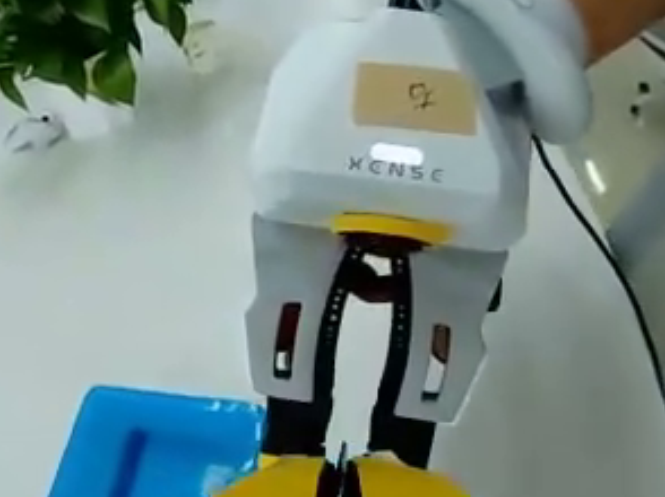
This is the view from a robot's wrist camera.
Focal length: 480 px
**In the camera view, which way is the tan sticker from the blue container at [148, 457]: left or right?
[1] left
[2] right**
2

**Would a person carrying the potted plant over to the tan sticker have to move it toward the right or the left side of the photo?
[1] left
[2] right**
2

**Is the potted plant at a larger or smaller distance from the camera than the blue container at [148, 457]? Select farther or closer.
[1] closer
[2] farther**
2

